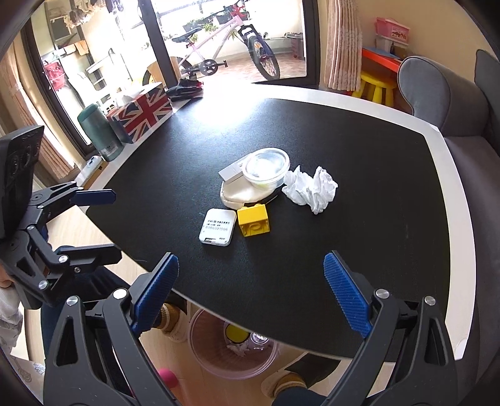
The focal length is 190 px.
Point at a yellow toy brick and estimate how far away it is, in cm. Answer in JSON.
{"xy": [254, 221], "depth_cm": 20.0}
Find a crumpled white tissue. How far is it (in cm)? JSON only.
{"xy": [311, 187], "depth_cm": 19.7}
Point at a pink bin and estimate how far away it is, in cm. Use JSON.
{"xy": [234, 347], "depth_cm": 47.5}
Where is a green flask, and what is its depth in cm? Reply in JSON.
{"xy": [98, 133], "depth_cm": 33.4}
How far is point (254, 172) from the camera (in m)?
0.235
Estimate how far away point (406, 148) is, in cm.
26.9
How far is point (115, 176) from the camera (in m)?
0.349
